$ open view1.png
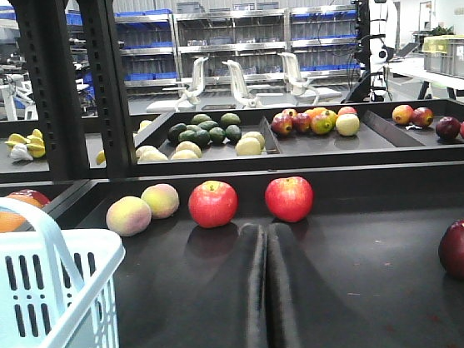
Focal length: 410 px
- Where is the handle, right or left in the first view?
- Left.
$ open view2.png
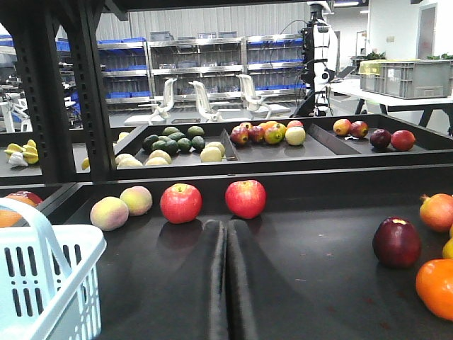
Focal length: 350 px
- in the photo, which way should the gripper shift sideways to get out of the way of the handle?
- Right.
